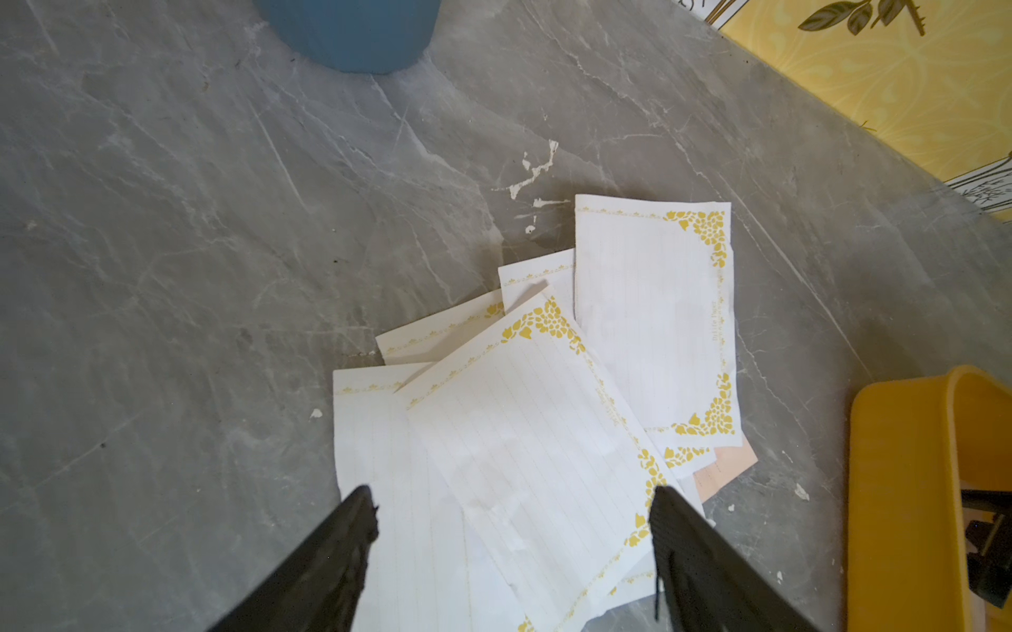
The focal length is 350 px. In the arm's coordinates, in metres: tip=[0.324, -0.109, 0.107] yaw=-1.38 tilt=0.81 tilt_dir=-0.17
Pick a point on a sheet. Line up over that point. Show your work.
Sheet: pixel (655, 270)
Spot straight below the gripper: (445, 463)
Error right in the image ~ 0.124 m
Error up in the image ~ 0.103 m
Image right, in the arm's axes = (cos(yaw), sin(yaw)) = (cos(-1.38), sin(-1.38)) = (0.190, -0.982)
Image up, in the arm's axes = (-sin(yaw), cos(yaw)) = (0.982, 0.190)
Move = error right * image right + error up * image up = 0.124 * (0.190, -0.982) + 0.103 * (0.982, 0.190) = (0.125, -0.102) m
Goal = tip + move = (0.324, -0.109) + (0.125, -0.102) = (0.449, -0.211) m
Distance to move = sqrt(0.125**2 + (-0.102)**2) = 0.161 m
Lined up before the move (within 0.02 m)? 0.161 >= 0.02, so no
